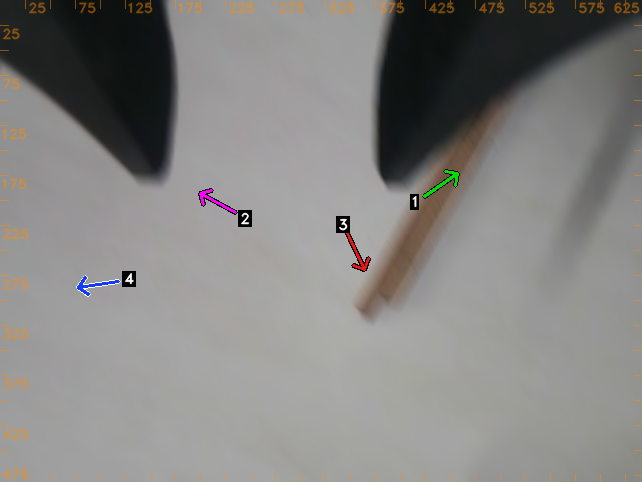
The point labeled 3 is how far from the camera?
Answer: 308 mm.
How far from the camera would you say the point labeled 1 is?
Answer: 307 mm.
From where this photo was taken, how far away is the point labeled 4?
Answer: 289 mm.
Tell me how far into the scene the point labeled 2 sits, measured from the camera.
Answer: 294 mm.
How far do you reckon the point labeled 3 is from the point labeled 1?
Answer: 56 mm.
